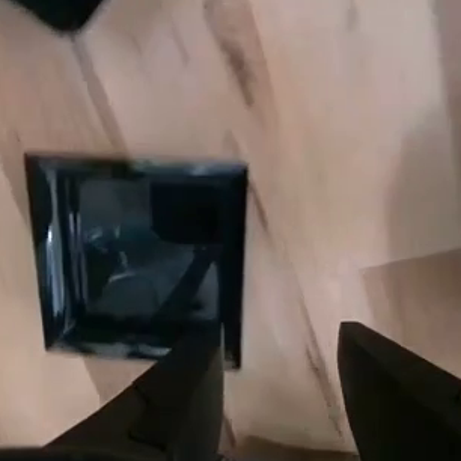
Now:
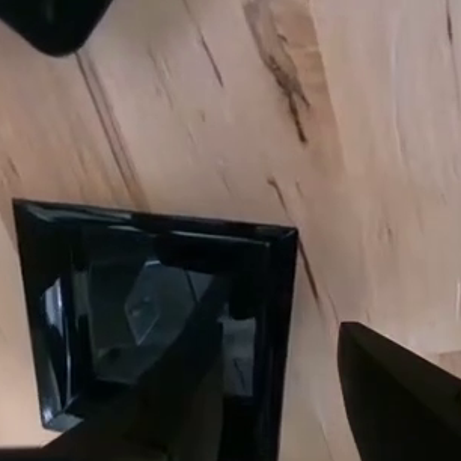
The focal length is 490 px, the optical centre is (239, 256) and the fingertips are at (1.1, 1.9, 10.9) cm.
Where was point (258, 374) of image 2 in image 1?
[221, 298]
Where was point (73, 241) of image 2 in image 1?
[71, 185]
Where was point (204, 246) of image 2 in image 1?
[175, 187]
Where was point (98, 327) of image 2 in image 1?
[89, 264]
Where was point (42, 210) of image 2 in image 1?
[47, 164]
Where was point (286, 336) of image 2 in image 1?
[242, 261]
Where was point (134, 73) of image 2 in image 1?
[120, 53]
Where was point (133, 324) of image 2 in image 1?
[119, 259]
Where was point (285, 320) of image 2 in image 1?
[241, 247]
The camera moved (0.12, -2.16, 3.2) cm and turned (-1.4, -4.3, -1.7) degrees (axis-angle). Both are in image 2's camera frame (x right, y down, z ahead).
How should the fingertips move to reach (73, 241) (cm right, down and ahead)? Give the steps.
Match in image 1: (71, 185)
Lens distortion: small
With the camera's turn undone = (71, 185) rotated by (1.4, 4.3, 1.7) degrees = (113, 170)
Disparity in y = 170 - 241 = -71 px
Pixels from centre = 170 - 256 = -86 px
Depth = (focal length * move down - pixels from centre * move ahead) / disparity = (490 * (-2.16) - (-86) * 3.2) / (-71) = (-1058.4 - (-275.2)) / (-71) = -783.2 / (-71) = 11.0 cm
Right of the camera = (x - centre x) * depth / focal length = (73 - 239) * 11.0 / 490 = -3.7 cm
Down from the camera = (y - centre y) * depth / focal length = (241 - 256) * 11.0 / 490 = -0.3 cm
From the fingertips = (right, down, depth) - fingertips = (-3.7, -0.3, 11.0) - (1.1, 1.9, 10.9) = (-4.8, -2.2, 0.1) cm
Is that point where the fingertips would close? no
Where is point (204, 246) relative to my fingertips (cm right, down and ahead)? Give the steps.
Match in image 1: (175, 187)
Lens distortion: small
With the camera's turn undone = (175, 187) rotated by (1.4, 4.3, 1.7) degrees = (214, 174)
Disparity in y = 174 - 246 = -72 px
Pixels from centre = 174 - 256 = -82 px
Depth = (focal length * move down - pixels from centre * move ahead) / disparity = (490 * (-2.16) - (-82) * 3.2) / (-72) = (-1058.4 - (-262.4)) / (-72) = -796 / (-72) = 11.1 cm
Right of the camera = (x - centre x) * depth / focal length = (204 - 239) * 11.1 / 490 = -0.8 cm
Down from the camera = (y - centre y) * depth / focal length = (246 - 256) * 11.1 / 490 = -0.2 cm
From the fingertips = (right, down, depth) - fingertips = (-0.8, -0.2, 11.1) - (1.1, 1.9, 10.9) = (-1.9, -2.1, 0.2) cm
Is that point where the fingertips would close? no
